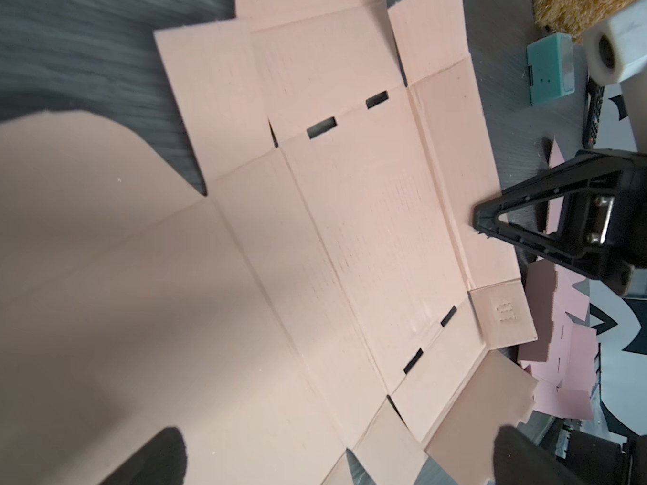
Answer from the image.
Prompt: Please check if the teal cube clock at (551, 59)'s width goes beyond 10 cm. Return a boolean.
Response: False

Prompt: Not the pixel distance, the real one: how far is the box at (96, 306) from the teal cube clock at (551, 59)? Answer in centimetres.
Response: 44.3 cm

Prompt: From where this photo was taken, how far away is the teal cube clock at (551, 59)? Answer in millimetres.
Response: 340 mm

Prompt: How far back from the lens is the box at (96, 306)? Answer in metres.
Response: 0.101 m

